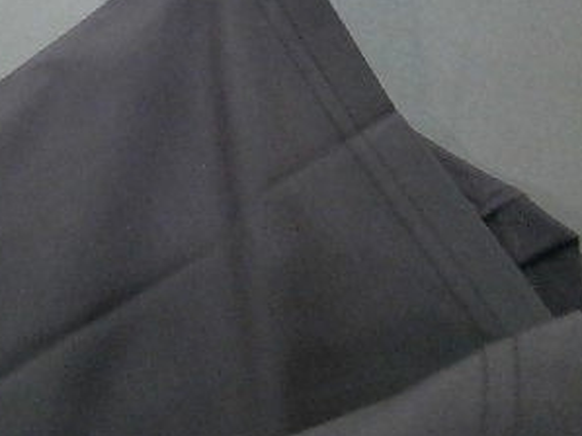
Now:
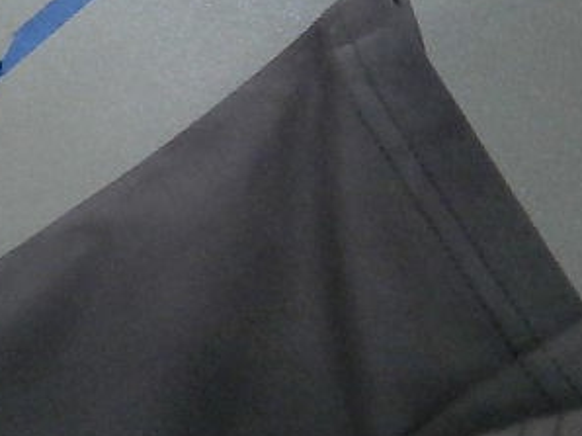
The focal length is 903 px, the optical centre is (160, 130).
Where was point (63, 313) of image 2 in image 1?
[30, 128]
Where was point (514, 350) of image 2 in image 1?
[342, 136]
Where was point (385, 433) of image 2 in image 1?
[254, 196]
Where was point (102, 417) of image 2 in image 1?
[58, 198]
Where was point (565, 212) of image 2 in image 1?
[387, 40]
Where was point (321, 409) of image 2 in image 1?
[211, 183]
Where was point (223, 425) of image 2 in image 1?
[143, 198]
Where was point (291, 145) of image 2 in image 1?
[196, 0]
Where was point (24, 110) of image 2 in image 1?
out of view
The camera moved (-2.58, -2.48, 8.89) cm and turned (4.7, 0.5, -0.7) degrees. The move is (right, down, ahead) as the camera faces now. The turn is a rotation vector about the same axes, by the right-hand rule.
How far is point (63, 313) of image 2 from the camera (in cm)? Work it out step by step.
Same point in image 1: (30, 128)
Lens distortion: small
Without the rotation = (30, 128) rotated by (-4.7, -0.5, 0.7) degrees = (21, 201)
Shift in y = 201 − 313 = -112 px
Pixels from centre = 201 − 130 = 71 px
Depth = (focal length × move down − pixels from centre × move ahead) / shift = (903 × (-2.48) − 71 × 8.89) / (-112) = (-2239.44 − 631.19) / (-112) = -2870.63 / (-112) = 25.6 cm
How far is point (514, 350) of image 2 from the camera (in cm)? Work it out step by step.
Same point in image 1: (342, 136)
Lens distortion: small
Without the rotation = (342, 136) rotated by (-4.7, -0.5, 0.7) degrees = (334, 212)
Shift in x = 334 − 514 = -180 px
Pixels from centre = 334 − 160 = 174 px
Depth = (focal length × move right − pixels from centre × move ahead) / shift = (903 × (-2.58) − 174 × 8.89) / (-180) = (-2329.74 − 1546.86) / (-180) = -3876.6 / (-180) = 21.5 cm
